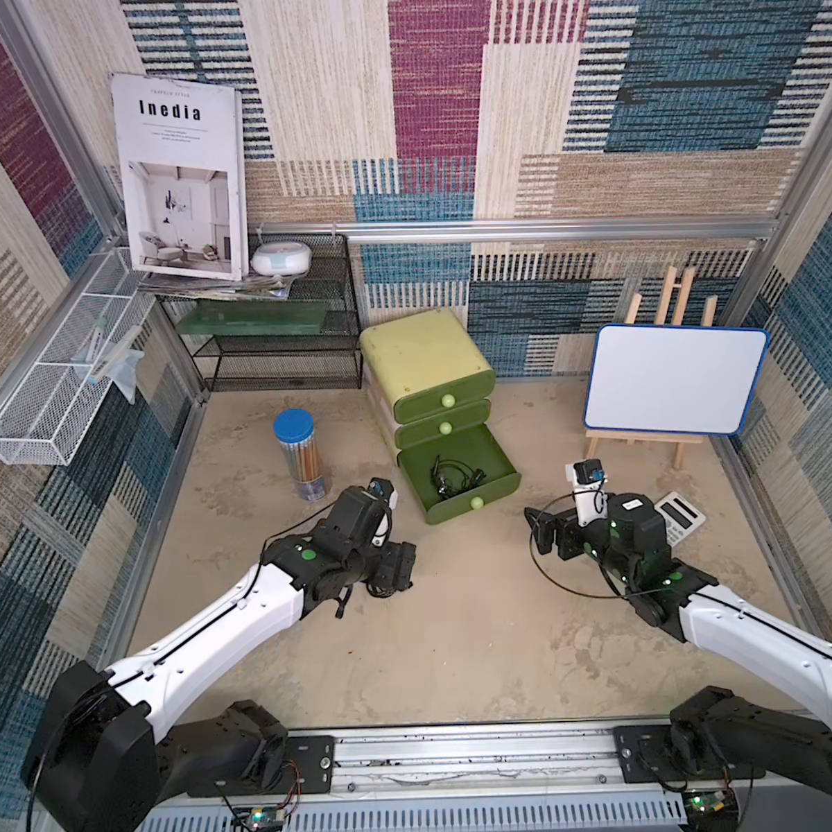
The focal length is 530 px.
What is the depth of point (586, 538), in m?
0.748
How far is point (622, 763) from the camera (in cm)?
74.3
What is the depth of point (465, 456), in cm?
105.9
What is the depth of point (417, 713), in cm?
79.8
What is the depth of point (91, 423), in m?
0.717
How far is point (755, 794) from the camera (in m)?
0.713
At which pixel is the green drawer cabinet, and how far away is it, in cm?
(431, 386), 91.9 cm
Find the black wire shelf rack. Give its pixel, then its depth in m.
(307, 339), 1.175 m
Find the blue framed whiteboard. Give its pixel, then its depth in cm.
(642, 377), 98.0 cm
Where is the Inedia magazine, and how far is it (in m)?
(180, 229), 0.823 m
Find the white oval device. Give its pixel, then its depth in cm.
(277, 257), 88.8 cm
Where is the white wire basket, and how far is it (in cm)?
(46, 416), 72.0 cm
